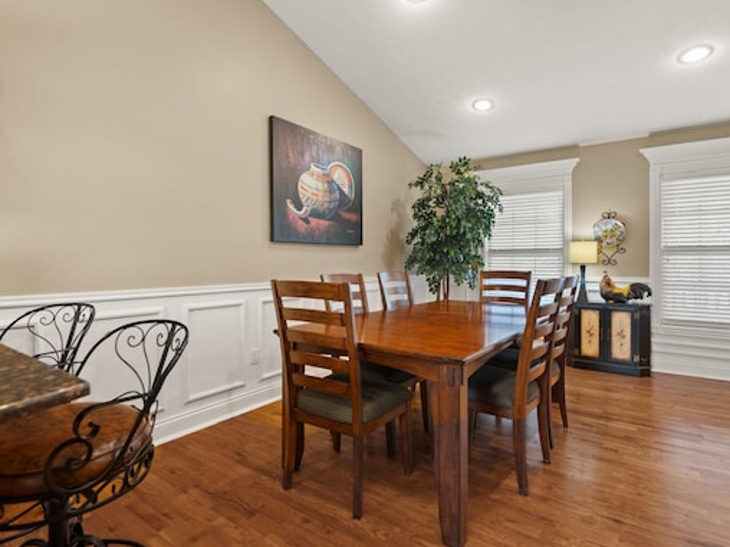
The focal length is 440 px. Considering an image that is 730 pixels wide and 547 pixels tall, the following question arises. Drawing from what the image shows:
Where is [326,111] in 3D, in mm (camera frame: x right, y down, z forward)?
(-341, -1423, 3816)

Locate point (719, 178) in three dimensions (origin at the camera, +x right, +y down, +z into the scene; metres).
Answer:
(3.11, -0.84, 4.01)

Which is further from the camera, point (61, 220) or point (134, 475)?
point (61, 220)

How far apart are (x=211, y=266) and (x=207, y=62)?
135cm

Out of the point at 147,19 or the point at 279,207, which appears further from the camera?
the point at 279,207

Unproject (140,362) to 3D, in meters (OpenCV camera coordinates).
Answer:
(-1.32, 0.52, 2.52)

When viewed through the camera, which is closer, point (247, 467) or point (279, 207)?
point (247, 467)

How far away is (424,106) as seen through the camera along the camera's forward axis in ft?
13.7

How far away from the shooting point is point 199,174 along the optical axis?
280 cm

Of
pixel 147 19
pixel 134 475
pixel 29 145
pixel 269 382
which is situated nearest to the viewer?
pixel 134 475

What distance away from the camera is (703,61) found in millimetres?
3209

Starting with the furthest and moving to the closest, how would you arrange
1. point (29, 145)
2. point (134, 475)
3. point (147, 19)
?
point (147, 19)
point (29, 145)
point (134, 475)

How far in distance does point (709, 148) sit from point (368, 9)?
3.26 m

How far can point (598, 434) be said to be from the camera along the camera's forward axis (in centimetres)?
273

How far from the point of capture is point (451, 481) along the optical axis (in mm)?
1674

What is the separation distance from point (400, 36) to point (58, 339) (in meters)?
3.00

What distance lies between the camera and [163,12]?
258 centimetres

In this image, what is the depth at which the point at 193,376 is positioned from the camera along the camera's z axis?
9.13ft

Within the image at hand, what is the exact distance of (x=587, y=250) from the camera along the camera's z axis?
4.36m

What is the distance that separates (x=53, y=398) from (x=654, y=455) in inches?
111

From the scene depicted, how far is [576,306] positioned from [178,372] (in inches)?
141

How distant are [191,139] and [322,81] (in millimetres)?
1494

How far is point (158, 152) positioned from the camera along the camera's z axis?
257 centimetres
